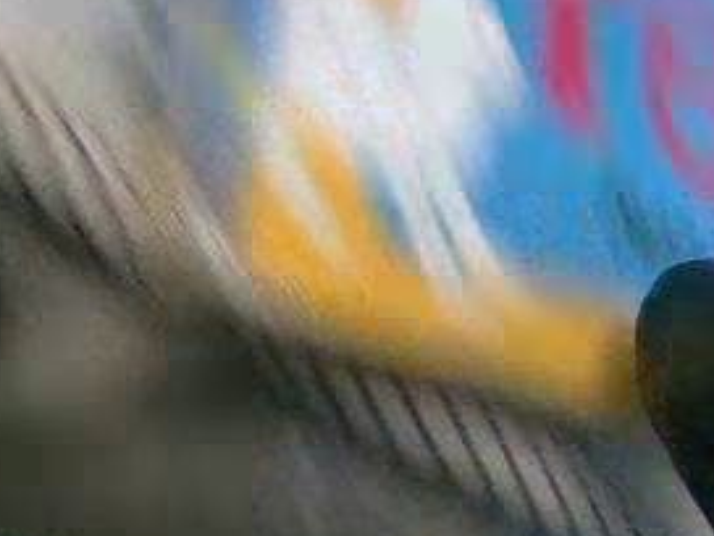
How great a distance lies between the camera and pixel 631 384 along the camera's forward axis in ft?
0.361

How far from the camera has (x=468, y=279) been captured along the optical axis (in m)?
0.102

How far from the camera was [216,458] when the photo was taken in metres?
0.104

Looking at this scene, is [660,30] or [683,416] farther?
[660,30]

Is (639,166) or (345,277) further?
(639,166)

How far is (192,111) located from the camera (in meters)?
0.092

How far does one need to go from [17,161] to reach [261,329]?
2.6 cm

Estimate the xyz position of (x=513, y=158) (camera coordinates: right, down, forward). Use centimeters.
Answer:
(1.6, -1.1, 10.7)

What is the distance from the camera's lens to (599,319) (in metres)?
0.110

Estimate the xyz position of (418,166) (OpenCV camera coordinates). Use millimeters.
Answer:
(6, -9, 101)

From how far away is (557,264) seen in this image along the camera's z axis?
0.108m

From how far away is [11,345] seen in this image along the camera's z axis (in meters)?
0.097

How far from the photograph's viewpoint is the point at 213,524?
11.0cm

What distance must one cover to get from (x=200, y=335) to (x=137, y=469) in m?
0.019

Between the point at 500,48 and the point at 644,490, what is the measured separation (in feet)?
0.157

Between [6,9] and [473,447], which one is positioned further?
[473,447]

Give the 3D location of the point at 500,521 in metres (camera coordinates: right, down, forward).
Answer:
(0.014, 0.026, 0.110)

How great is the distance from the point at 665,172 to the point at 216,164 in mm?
53

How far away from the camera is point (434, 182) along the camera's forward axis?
0.333ft
